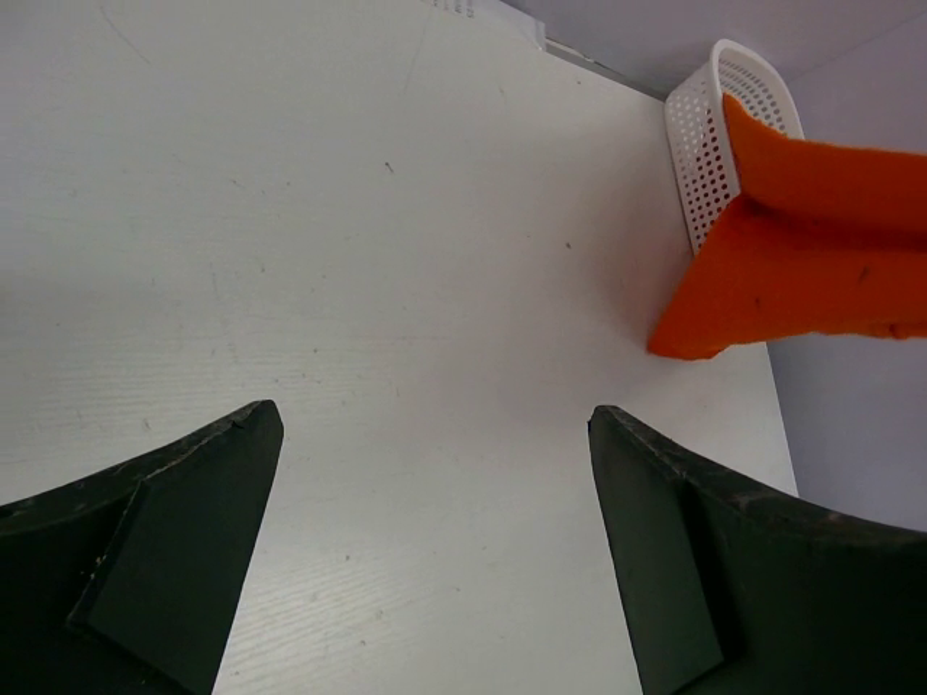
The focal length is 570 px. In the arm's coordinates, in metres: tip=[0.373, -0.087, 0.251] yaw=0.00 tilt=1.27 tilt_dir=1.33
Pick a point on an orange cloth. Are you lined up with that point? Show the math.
Orange cloth: pixel (819, 245)
Going straight down, the gripper lands at: (202, 475)
Offset right in the image ≈ 0.369 m
Offset up in the image ≈ 0.177 m
Image right, in the arm's axes = (cos(yaw), sin(yaw)) = (cos(0.00), sin(0.00)) = (1.000, 0.000)
Image up, in the arm's axes = (-sin(yaw), cos(yaw)) = (0.000, 1.000)
Move = offset right × image right + offset up × image up = 0.369 × (1.000, 0.000) + 0.177 × (0.000, 1.000) = (0.369, 0.177) m
Target = tip + move = (0.373, -0.087) + (0.369, 0.177) = (0.742, 0.090) m
Distance to move = √(0.369² + 0.177²) = 0.409 m
Lined up (within 0.02 m)? 0.409 ≥ 0.02, so no
